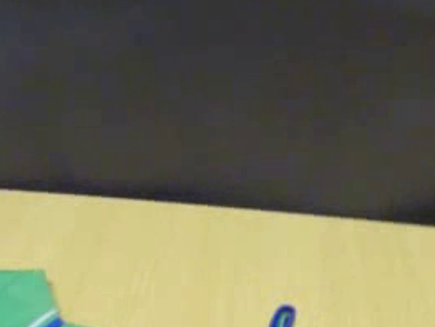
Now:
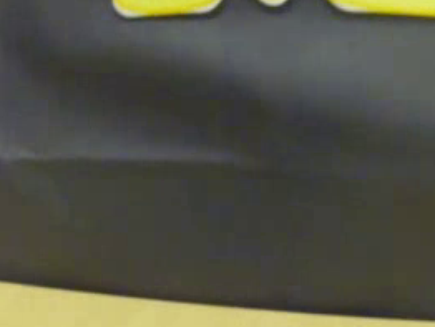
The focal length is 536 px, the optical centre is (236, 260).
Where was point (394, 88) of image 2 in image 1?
out of view
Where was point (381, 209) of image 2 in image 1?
[186, 38]
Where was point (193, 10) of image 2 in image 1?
out of view
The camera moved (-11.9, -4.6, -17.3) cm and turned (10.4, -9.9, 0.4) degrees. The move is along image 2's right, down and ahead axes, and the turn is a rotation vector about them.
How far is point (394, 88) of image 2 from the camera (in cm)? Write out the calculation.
Match in image 1: out of view, so can't triangulate
Depth by eye ≈ 44.8 cm
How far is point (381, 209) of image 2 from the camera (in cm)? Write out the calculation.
Match in image 1: (186, 38)
Lens distortion: too large to triangulate
Depth by eye ≈ 51.7 cm
